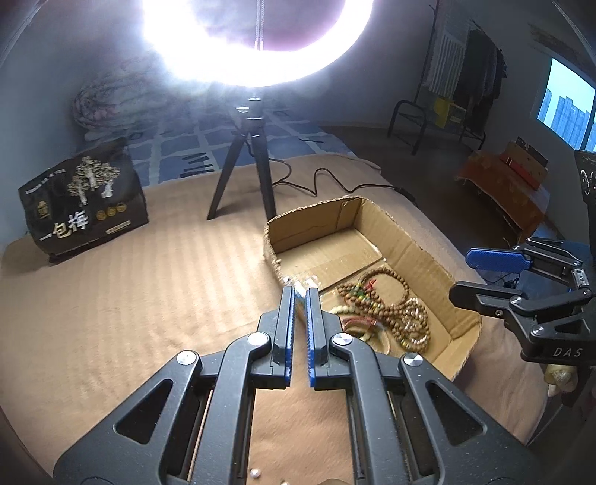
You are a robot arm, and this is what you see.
Give me the direct distance from the black tripod near 263,166 to the open cardboard box near 407,240.
A. 21.8 centimetres B. 45.2 centimetres
A
How much more remote from the camera is the spot at pixel 294,202 than the black tripod near 263,166?
A. 7.7 centimetres B. 10.9 centimetres
B
How far is it from the spot at pixel 396,100 over to the spot at pixel 327,412?
A. 117.2 centimetres B. 226.5 centimetres C. 846.3 centimetres D. 437.8 centimetres
B
I'd like to know how much farther the spot at pixel 455,163 is than the spot at pixel 327,412 from where the camera is.
A. 147.0 centimetres B. 332.9 centimetres C. 221.2 centimetres D. 97.7 centimetres
A
